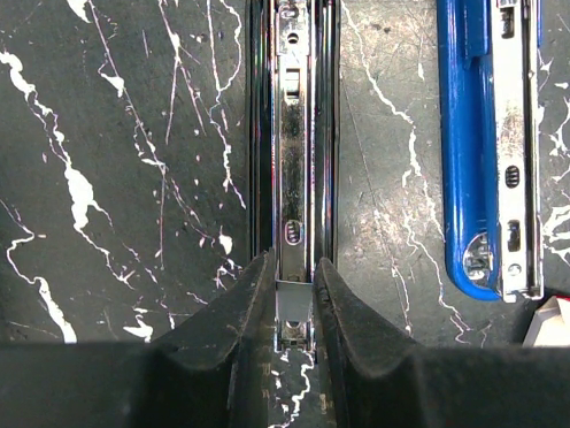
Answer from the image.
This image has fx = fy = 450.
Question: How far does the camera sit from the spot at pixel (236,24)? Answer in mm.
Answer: 183

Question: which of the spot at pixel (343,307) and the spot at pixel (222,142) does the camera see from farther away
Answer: spot at pixel (222,142)

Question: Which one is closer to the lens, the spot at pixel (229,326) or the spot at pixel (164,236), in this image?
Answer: spot at pixel (229,326)

